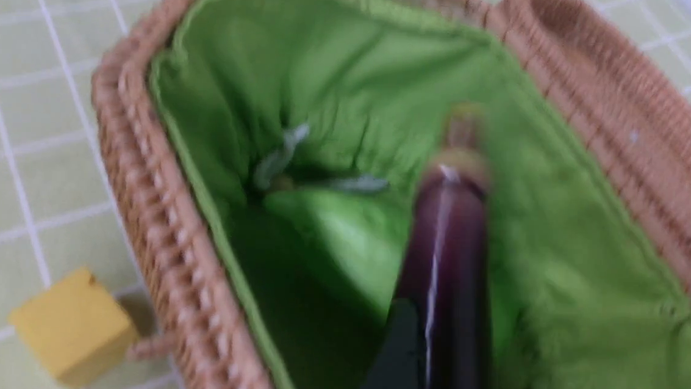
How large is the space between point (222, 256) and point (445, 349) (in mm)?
85

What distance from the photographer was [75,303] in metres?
0.232

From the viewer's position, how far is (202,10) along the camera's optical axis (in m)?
0.197

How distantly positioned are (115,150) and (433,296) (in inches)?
4.64

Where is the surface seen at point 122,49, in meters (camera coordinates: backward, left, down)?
(-0.193, 0.076, -0.049)

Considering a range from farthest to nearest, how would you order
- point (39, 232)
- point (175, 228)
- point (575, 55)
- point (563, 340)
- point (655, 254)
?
point (575, 55) > point (39, 232) > point (563, 340) > point (655, 254) > point (175, 228)

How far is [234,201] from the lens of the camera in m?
0.264

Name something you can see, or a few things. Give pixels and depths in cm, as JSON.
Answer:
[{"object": "basket", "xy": [164, 268], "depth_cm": 16.5}, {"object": "yellow cube", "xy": [72, 327], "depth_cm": 22.6}, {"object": "light-green gourd", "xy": [341, 239], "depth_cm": 24.5}, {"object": "dark-purple eggplant", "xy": [451, 268], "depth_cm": 12.2}]

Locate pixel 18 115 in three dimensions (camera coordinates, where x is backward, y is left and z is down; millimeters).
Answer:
(-320, 183, -44)

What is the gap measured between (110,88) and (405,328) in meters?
0.135

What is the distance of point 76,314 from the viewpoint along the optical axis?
0.229m

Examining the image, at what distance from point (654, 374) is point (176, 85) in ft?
0.669

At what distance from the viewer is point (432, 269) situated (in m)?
0.122

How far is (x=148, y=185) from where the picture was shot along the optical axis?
0.175 m

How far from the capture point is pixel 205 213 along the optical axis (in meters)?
0.175

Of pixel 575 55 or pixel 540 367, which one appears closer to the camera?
pixel 540 367

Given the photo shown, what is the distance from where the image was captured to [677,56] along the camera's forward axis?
450 millimetres

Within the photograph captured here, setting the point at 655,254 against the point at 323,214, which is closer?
the point at 655,254
